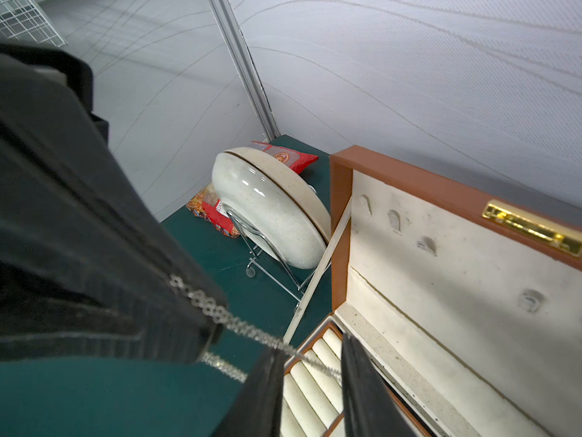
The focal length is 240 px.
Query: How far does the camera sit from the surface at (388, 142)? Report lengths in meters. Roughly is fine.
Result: 0.41
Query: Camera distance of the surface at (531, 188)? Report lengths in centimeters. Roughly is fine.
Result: 29
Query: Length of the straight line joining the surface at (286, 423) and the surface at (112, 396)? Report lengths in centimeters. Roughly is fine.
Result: 28
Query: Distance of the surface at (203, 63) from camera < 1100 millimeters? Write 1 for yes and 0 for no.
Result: 1
